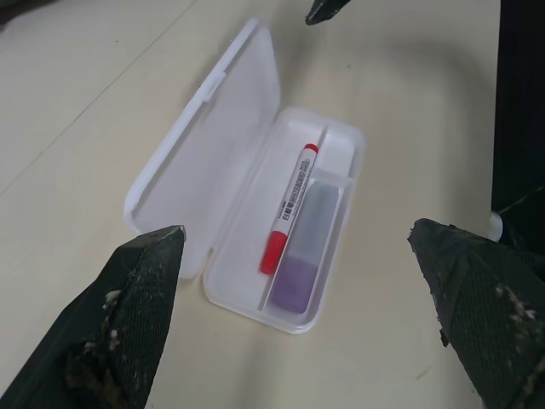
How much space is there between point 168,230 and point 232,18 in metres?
0.391

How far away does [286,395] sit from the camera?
21.7cm

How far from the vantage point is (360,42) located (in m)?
0.406

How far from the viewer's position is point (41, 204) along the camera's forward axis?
0.265m

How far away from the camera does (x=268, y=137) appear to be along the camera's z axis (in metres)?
0.318

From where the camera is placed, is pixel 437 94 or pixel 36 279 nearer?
pixel 36 279

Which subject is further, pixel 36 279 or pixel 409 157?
pixel 409 157

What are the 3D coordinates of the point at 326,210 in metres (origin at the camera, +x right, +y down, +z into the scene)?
(0.045, 0.004, 0.281)

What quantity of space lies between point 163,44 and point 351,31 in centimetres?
22.7

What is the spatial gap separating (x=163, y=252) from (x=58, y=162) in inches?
10.16

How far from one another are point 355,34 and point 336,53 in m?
0.049

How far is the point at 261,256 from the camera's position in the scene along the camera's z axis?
0.259 metres

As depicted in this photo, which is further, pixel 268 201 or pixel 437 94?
pixel 437 94

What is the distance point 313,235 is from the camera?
0.268m

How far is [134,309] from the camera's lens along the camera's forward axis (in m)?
0.067

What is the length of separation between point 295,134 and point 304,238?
0.110m

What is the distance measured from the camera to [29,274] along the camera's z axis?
0.237 meters

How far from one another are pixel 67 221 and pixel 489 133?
40.8cm

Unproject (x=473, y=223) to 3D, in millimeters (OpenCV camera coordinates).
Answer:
(177, 16, 295)

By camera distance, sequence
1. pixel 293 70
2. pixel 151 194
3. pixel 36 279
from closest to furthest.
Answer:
pixel 151 194 < pixel 36 279 < pixel 293 70

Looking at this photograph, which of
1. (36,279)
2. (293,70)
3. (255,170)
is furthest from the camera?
(293,70)

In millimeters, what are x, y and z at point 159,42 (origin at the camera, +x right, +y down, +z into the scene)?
(-126, -184, 373)

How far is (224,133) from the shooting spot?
0.240m
